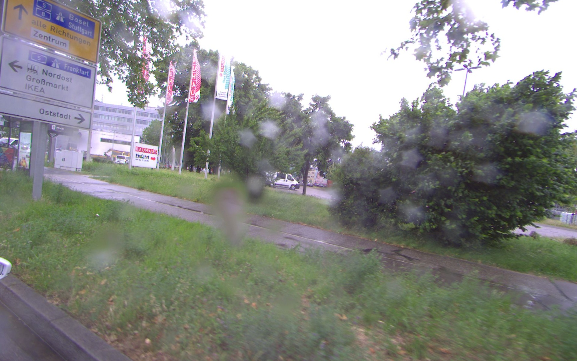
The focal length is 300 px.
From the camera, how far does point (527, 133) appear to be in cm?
760

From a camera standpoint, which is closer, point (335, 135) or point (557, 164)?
point (557, 164)

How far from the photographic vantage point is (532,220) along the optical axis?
7.81 m

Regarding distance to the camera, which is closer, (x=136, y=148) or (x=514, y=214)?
(x=514, y=214)

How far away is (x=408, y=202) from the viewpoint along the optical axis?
8.61 meters

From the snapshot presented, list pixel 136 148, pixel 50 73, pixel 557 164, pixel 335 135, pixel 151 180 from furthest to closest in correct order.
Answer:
1. pixel 136 148
2. pixel 335 135
3. pixel 151 180
4. pixel 557 164
5. pixel 50 73

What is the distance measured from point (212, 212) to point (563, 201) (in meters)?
11.1

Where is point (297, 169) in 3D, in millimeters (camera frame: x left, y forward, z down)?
(-358, 14179, -876)

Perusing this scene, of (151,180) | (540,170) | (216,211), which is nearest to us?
(540,170)

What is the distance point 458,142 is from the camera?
378 inches

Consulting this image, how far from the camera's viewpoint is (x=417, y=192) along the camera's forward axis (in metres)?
9.36

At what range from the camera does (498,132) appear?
724 cm

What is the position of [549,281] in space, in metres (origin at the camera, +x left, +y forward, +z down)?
(-5.79, 6.61, 1.99)

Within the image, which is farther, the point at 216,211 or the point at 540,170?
the point at 216,211

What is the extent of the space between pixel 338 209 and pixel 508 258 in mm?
5026

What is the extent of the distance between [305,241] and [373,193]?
11.9 ft

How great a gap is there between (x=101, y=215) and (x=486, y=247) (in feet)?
34.9

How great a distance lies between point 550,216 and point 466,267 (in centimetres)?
379

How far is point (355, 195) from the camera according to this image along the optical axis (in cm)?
1013

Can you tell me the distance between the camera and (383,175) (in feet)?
31.9

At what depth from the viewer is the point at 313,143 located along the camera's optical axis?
22104 millimetres

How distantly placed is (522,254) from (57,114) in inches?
501

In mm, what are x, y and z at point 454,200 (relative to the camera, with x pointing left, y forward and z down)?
(-4530, 8156, 305)
